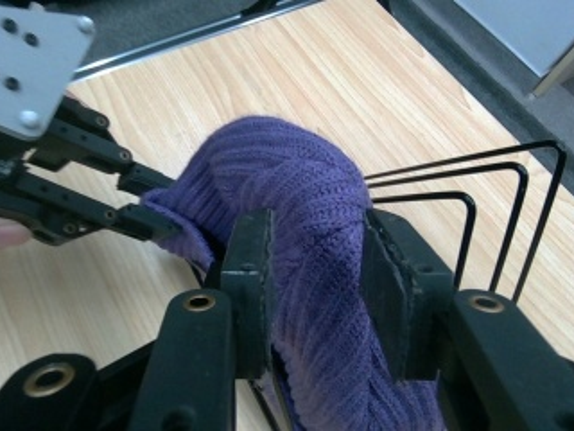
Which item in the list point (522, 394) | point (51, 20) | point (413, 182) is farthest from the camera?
point (413, 182)

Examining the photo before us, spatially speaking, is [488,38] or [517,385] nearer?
[517,385]

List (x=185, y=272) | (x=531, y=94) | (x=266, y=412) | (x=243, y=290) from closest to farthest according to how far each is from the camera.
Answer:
(x=243, y=290)
(x=266, y=412)
(x=185, y=272)
(x=531, y=94)

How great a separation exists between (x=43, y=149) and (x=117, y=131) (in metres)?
0.155

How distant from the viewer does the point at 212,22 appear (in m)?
1.334

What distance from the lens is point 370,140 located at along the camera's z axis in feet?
1.266

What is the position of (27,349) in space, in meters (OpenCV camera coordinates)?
(-0.181, 0.093, 0.269)

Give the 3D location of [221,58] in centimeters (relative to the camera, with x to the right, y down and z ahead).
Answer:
(-7.0, -16.7, 41.4)

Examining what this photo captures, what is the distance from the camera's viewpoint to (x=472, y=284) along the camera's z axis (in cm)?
32.9

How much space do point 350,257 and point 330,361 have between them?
4.0 centimetres

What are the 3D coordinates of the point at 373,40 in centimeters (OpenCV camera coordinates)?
(10.1, -20.4, 45.3)

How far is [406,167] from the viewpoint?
0.373m

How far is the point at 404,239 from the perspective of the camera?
0.283ft

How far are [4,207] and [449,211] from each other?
0.333 metres

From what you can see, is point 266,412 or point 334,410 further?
point 266,412

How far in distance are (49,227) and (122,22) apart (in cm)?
134.7

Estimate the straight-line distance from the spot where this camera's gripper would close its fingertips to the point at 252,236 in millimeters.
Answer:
29

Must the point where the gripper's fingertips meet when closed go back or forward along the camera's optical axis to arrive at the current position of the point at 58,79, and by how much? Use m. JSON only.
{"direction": "forward", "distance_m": 0.027}

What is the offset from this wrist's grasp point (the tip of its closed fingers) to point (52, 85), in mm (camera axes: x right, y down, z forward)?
(-92, -53, 26)

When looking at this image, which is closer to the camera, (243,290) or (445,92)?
(243,290)

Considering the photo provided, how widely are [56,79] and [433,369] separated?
151mm

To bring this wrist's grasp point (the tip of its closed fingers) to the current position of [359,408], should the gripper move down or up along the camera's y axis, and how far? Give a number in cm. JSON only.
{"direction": "down", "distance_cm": 6.4}

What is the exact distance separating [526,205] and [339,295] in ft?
1.036

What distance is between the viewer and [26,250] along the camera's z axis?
0.300 m

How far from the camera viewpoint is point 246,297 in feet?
0.239

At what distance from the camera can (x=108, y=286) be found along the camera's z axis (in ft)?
0.970

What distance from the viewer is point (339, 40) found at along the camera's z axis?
446mm
